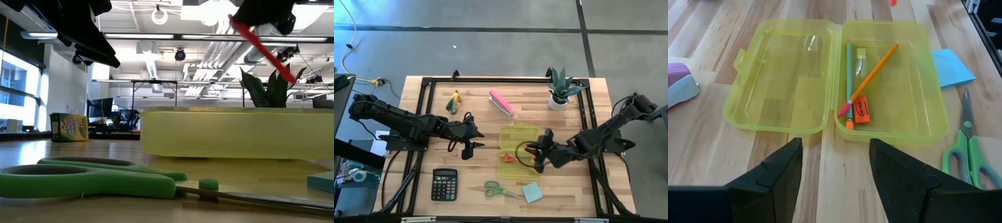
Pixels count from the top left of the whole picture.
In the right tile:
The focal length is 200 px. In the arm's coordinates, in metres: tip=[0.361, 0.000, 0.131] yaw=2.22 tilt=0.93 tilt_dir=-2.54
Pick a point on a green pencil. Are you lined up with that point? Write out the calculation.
Green pencil: pixel (848, 70)
Going straight down, the gripper lands at: (822, 197)
Offset right in the image: about 0.041 m
Offset up in the image: about 0.190 m
Image right, in the arm's axes = (cos(yaw), sin(yaw)) = (cos(2.22), sin(2.22)) = (-0.605, 0.797)
Image up, in the arm's axes = (-sin(yaw), cos(yaw)) = (-0.797, -0.605)
Move = offset right * image right + offset up * image up = 0.041 * (-0.605, 0.797) + 0.190 * (-0.797, -0.605) = (-0.176, -0.082) m
Goal = tip + move = (0.361, 0.000) + (-0.176, -0.082) = (0.185, -0.082) m
Distance to move = sqrt((-0.176)^2 + (-0.082)^2) = 0.194 m
Lined up (within 0.02 m)? 0.194 >= 0.02, so no
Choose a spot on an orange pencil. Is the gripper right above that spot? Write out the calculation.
Orange pencil: pixel (873, 73)
Going straight down, the gripper lands at: (822, 197)
Offset right in the image: about 0.080 m
Offset up in the image: about 0.180 m
Image right, in the arm's axes = (cos(yaw), sin(yaw)) = (cos(2.22), sin(2.22)) = (-0.605, 0.797)
Image up, in the arm's axes = (-sin(yaw), cos(yaw)) = (-0.797, -0.605)
Move = offset right * image right + offset up * image up = 0.080 * (-0.605, 0.797) + 0.180 * (-0.797, -0.605) = (-0.192, -0.045) m
Goal = tip + move = (0.361, 0.000) + (-0.192, -0.045) = (0.169, -0.045) m
Distance to move = sqrt((-0.192)^2 + (-0.045)^2) = 0.197 m
Lined up (within 0.02 m)? 0.197 >= 0.02, so no
